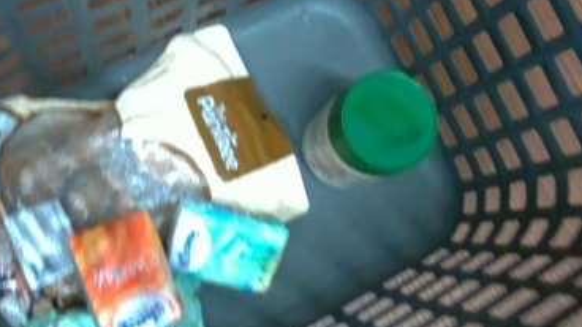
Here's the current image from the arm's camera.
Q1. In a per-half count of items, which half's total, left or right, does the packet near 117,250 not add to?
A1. right

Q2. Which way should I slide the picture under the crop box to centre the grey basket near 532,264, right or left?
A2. left

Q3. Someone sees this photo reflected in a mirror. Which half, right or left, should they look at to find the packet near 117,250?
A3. right

